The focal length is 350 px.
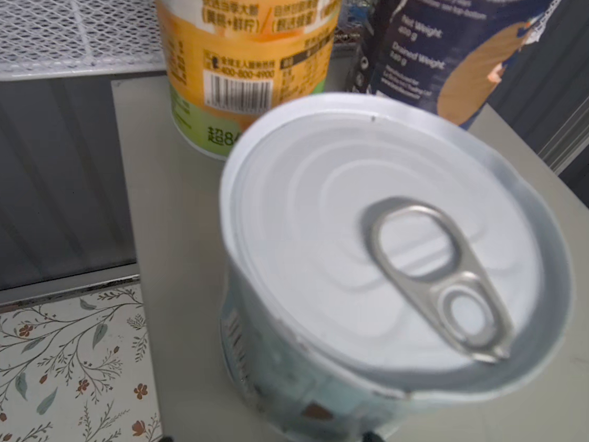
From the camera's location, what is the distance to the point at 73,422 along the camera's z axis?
378 mm

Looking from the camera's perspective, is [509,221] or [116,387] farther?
[116,387]

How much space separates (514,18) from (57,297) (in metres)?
0.549

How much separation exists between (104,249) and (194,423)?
465mm

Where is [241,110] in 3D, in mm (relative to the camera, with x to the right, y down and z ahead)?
(-22, -42, 147)

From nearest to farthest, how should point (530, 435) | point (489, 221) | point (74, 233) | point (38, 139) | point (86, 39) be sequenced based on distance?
point (489, 221) < point (530, 435) < point (86, 39) < point (38, 139) < point (74, 233)

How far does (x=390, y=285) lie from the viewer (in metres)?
0.071

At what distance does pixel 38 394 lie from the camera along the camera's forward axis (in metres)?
0.387

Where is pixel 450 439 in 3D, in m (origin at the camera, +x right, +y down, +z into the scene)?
(0.049, 0.065, 0.111)

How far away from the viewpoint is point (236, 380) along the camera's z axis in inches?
4.11

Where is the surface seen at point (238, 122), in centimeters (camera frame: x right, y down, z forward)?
(-2.4, -3.8, 15.1)

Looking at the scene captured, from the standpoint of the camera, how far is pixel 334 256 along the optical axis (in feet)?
0.238

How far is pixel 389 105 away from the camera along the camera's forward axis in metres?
0.104

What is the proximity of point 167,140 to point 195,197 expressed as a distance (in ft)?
0.118

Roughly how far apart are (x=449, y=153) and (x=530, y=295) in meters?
0.040

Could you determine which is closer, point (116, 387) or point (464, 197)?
point (464, 197)

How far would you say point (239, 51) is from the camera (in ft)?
0.423

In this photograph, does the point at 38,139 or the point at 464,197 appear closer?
the point at 464,197

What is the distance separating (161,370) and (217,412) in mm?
22

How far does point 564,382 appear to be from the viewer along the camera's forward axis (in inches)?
5.06

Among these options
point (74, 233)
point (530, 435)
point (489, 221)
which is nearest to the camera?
point (489, 221)

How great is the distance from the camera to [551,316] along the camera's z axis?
0.236ft

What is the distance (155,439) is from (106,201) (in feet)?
0.904
